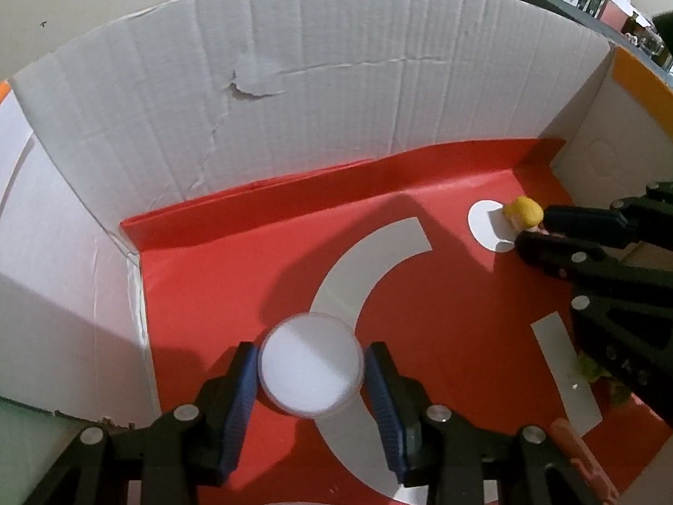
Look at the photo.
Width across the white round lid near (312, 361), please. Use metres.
about 0.037 metres
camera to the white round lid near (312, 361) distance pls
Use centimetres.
about 11.3 centimetres
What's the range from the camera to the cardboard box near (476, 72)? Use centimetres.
about 11.2 centimetres
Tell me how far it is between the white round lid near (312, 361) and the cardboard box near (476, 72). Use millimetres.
about 138 millimetres
